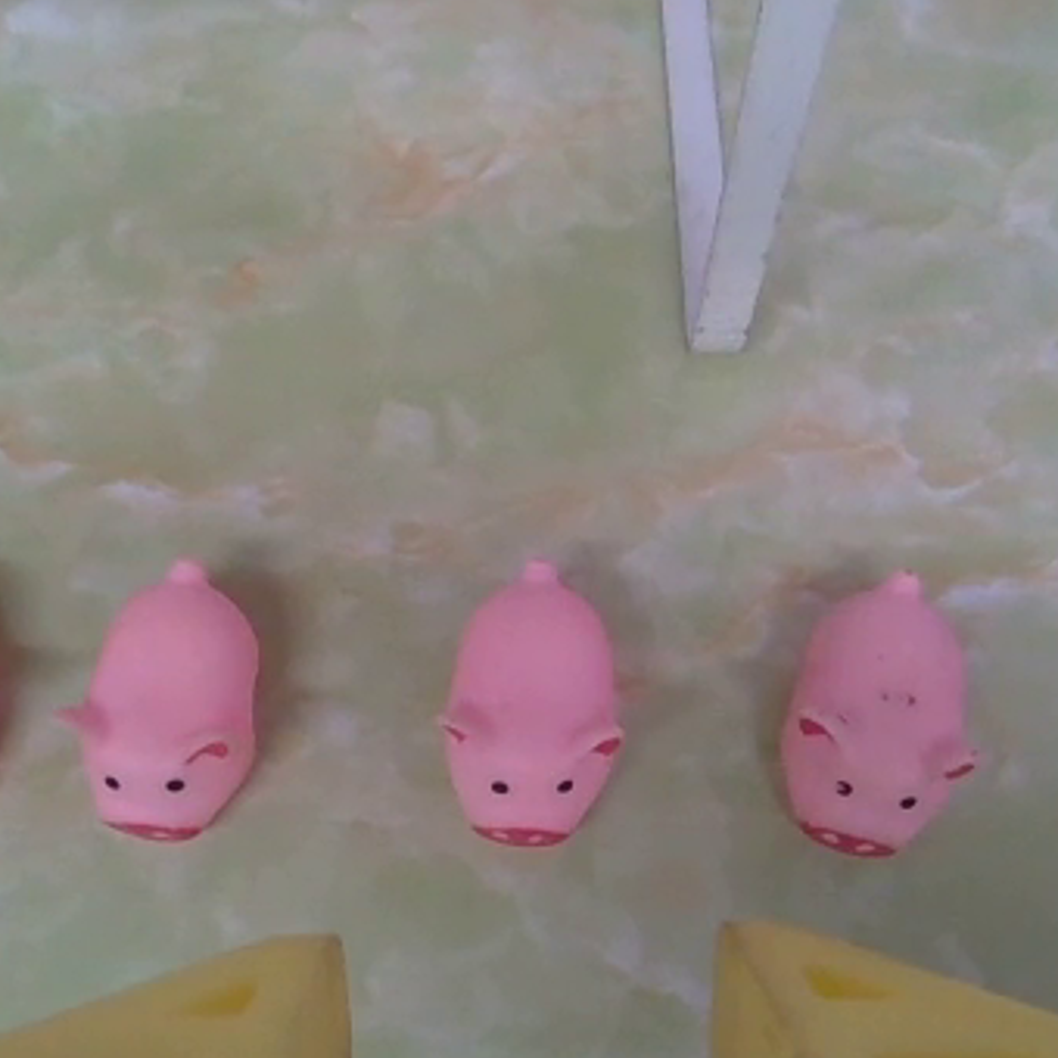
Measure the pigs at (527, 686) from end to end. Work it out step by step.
Actual size ~ 4.8 cm
Endpoints: (519, 578), (541, 844)
Apparent size = sqrt((541 - 519)**2 + (844 - 578)**2) = 267 px
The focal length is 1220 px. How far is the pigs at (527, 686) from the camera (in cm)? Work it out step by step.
Depth = focal length * actual size / apparent size = 1220 * 4.8 / 267 = 21.9 cm
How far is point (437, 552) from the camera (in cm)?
25.4
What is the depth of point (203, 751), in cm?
21.1
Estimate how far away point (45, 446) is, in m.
0.27
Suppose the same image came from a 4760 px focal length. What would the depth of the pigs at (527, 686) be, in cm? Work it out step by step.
Depth = focal length * actual size / apparent size = 4760 * 4.8 / 267 = 85.6 cm
